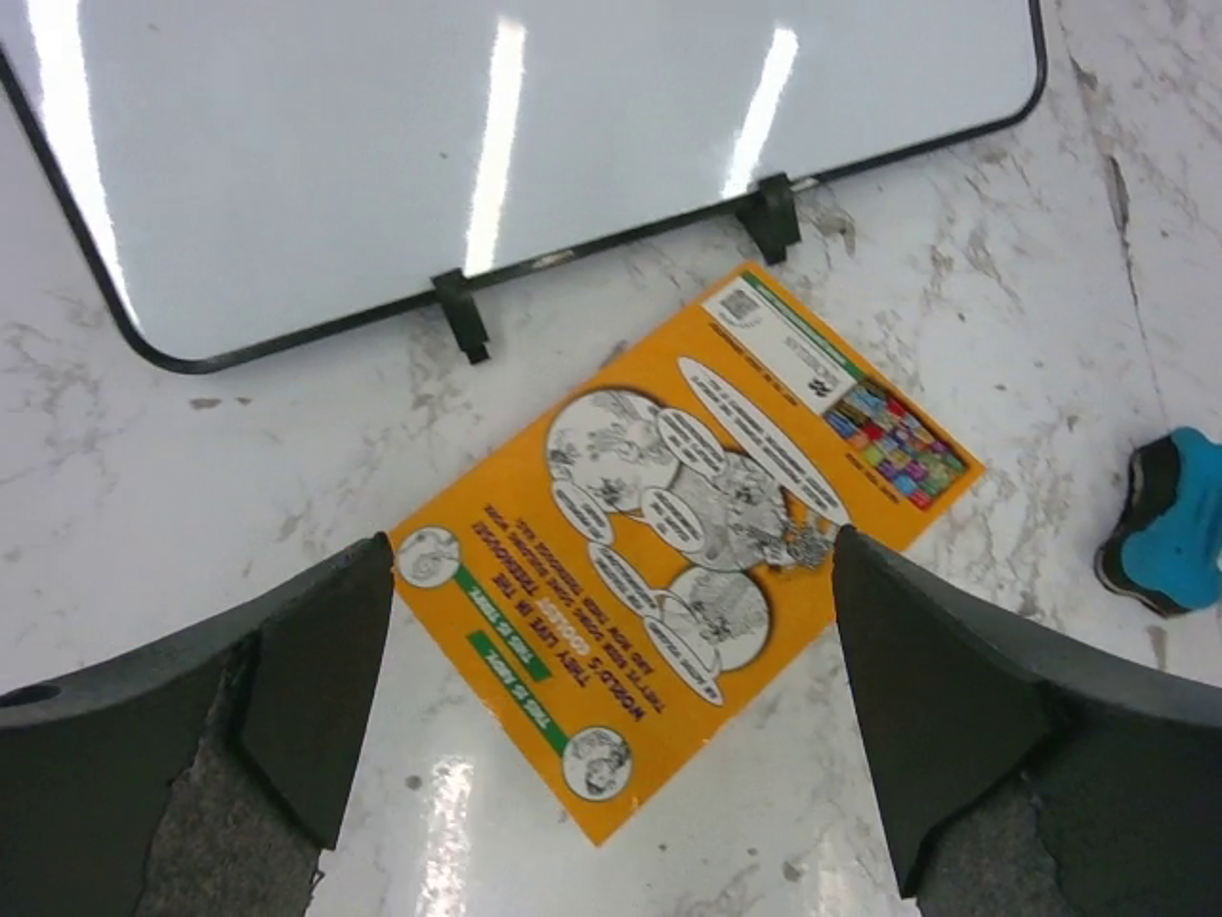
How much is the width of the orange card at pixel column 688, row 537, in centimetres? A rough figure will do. 13 cm or so.
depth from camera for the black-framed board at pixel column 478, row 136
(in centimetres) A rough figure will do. 30 cm, roughly.
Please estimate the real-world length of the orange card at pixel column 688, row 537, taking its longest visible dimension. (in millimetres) I'd put the orange card at pixel column 688, row 537 at 197 mm.
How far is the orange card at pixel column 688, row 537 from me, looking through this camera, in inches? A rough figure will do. It's roughly 11 in from the lens.
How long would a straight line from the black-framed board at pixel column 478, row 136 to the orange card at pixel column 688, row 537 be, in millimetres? I'd say 178 mm.
